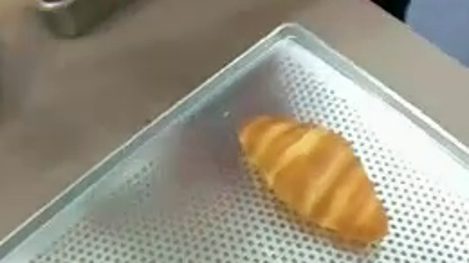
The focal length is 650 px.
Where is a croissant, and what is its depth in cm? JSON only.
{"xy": [312, 170], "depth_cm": 48.3}
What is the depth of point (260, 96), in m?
0.575
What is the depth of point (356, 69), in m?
0.572
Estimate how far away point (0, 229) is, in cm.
51.9
